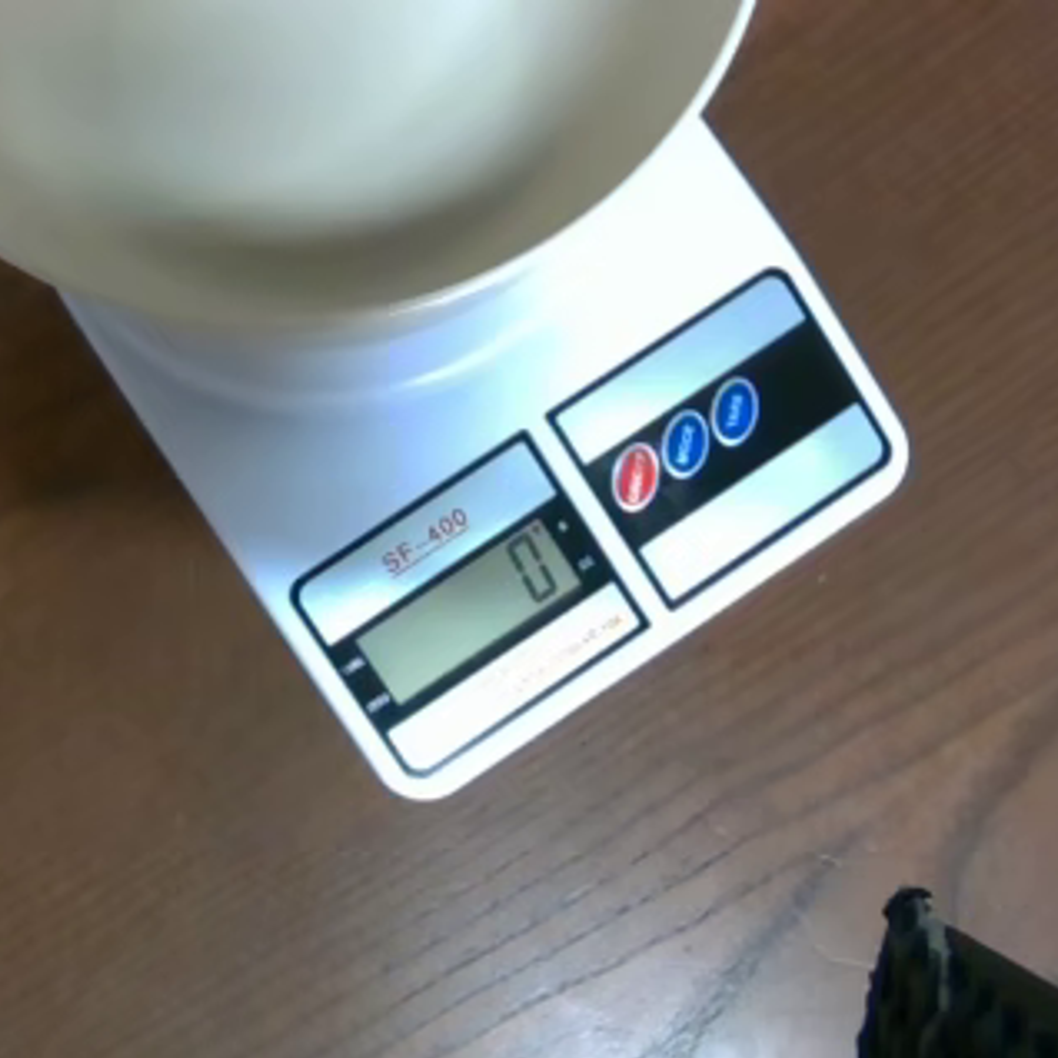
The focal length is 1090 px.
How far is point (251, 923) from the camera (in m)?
0.27
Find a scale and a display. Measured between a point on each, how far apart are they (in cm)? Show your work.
Scale: pixel (510, 480), depth ≈ 25.3 cm
Display: pixel (517, 580), depth ≈ 25.4 cm
Gap across the image ≈ 2.3 cm
Depth gap = 25.4 − 25.3 = 0.1 cm
Straight-line distance = √(gap across the image² + depth gap²) = √(2.3² + 0.1²) = 2.3 cm
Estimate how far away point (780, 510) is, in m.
0.26
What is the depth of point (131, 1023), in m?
0.26
